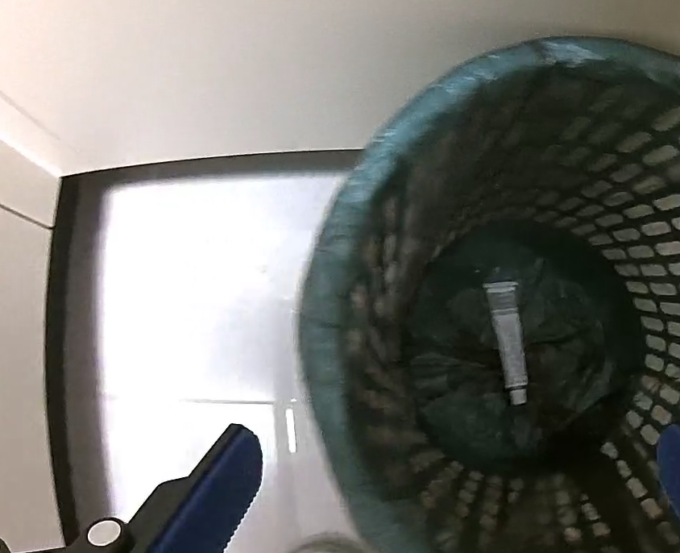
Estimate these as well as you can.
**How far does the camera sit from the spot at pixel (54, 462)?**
The camera is 15.5 inches from the spot at pixel (54, 462).

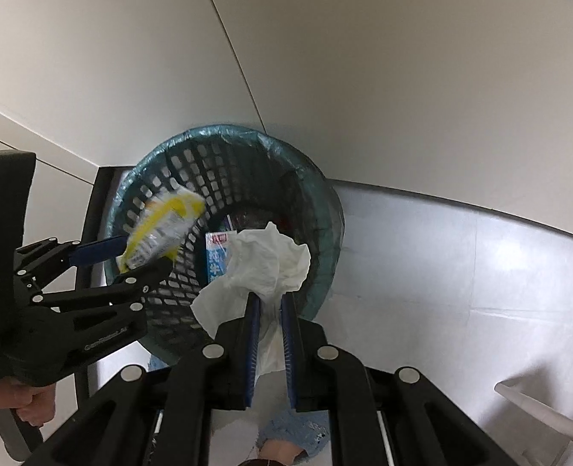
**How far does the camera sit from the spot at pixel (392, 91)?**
The camera is 6.7 inches from the spot at pixel (392, 91).

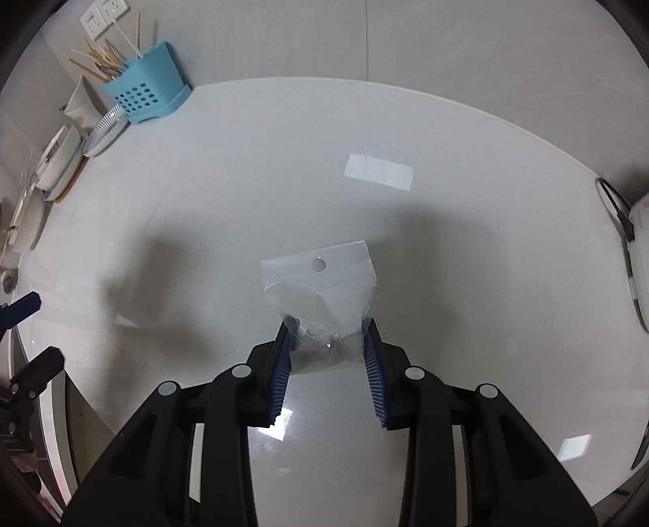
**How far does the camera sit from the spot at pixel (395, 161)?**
The camera is 9.0 inches from the spot at pixel (395, 161).

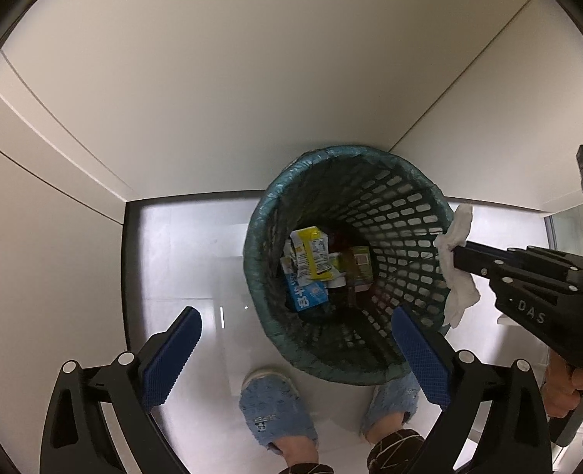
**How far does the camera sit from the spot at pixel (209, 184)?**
The camera is 13.8 inches from the spot at pixel (209, 184).

